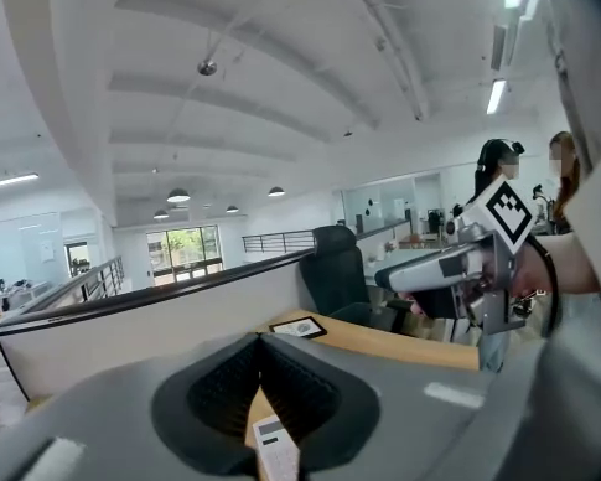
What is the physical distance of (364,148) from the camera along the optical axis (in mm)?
5301

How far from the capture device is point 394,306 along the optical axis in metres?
1.161

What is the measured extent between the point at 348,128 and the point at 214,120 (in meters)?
3.669

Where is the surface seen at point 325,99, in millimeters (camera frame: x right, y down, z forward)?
(637, -3001, 3561)

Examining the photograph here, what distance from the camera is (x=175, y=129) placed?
318.5 centimetres

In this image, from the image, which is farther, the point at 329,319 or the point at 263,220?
the point at 263,220

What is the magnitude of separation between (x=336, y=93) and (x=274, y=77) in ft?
3.987

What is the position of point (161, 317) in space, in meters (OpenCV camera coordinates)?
(-0.473, 0.274, 0.509)

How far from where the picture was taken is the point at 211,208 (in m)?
6.128

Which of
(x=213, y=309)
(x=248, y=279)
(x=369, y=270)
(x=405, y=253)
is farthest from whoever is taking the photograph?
(x=405, y=253)

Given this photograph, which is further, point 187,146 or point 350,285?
point 187,146

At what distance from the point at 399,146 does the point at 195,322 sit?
6.080 m

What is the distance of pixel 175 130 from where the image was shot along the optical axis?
324.3 centimetres

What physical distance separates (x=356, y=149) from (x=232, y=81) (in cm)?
403.7

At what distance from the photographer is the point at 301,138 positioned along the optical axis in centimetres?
522.6

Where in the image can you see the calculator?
(275, 453)

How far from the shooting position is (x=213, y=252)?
628.3 cm

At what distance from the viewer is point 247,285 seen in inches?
31.06
